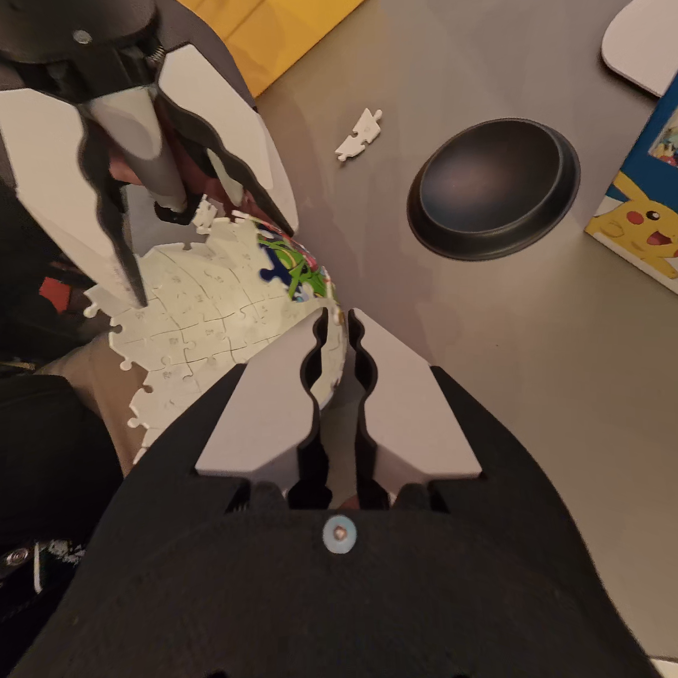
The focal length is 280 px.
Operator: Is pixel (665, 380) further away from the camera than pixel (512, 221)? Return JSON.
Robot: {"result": false}
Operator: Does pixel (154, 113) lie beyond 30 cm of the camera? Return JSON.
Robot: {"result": false}
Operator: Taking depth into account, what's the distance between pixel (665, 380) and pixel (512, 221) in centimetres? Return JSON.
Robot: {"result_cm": 9.7}
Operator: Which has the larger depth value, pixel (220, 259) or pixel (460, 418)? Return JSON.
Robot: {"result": "pixel (220, 259)"}
